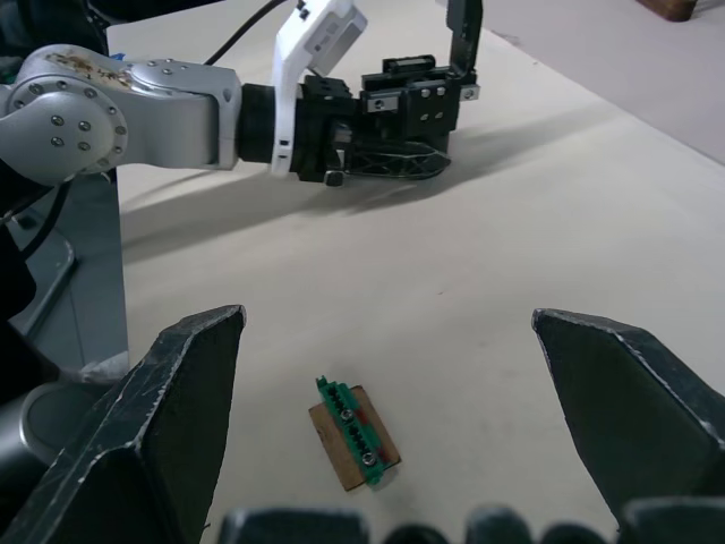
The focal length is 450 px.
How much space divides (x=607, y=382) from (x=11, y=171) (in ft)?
0.950

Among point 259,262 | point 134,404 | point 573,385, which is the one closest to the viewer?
point 134,404

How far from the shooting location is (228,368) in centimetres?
9.0

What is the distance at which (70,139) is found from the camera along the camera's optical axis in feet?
0.767

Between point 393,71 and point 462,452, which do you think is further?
point 393,71

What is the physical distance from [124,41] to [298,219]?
0.448 m

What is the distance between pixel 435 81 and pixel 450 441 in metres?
0.203

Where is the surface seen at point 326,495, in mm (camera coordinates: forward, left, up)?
(179, 15, -92)

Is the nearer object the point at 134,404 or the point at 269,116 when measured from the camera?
the point at 134,404

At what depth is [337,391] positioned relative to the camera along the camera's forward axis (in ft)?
0.654

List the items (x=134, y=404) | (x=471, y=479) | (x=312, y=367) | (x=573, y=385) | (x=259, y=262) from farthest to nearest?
1. (x=259, y=262)
2. (x=312, y=367)
3. (x=471, y=479)
4. (x=573, y=385)
5. (x=134, y=404)

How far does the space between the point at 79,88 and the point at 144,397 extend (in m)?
0.227

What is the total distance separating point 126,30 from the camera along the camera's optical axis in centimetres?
58.5

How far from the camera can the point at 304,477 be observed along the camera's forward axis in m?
0.185

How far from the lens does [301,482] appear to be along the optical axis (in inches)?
7.24

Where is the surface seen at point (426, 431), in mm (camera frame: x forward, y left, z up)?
(192, -27, -70)

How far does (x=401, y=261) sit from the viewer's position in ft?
0.858

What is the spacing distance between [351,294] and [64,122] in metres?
0.175

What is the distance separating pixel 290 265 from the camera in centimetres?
26.9

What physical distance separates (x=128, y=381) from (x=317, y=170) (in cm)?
23.2

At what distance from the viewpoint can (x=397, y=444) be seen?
19.0cm

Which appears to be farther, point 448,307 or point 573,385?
point 448,307

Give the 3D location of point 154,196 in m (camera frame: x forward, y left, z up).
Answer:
(0.332, 0.157, 0.054)
